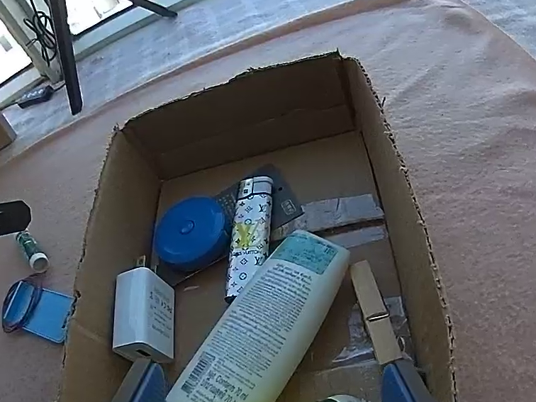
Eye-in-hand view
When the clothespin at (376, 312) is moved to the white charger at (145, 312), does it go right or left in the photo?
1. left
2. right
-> 1
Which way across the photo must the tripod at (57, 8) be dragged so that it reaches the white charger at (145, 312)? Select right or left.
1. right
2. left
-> 1
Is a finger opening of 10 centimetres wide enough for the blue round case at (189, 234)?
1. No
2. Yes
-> 2
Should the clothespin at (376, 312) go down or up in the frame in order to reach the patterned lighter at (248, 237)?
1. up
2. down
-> 1
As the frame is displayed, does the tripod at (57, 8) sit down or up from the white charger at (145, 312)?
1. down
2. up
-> 2
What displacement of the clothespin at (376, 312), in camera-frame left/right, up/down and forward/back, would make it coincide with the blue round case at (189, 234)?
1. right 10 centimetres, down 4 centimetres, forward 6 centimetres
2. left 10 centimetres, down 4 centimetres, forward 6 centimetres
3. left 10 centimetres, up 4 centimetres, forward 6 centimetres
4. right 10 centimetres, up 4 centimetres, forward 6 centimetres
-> 3
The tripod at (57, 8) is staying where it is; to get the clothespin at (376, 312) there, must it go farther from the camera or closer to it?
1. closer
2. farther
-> 2
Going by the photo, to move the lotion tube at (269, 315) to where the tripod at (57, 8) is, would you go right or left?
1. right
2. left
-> 2
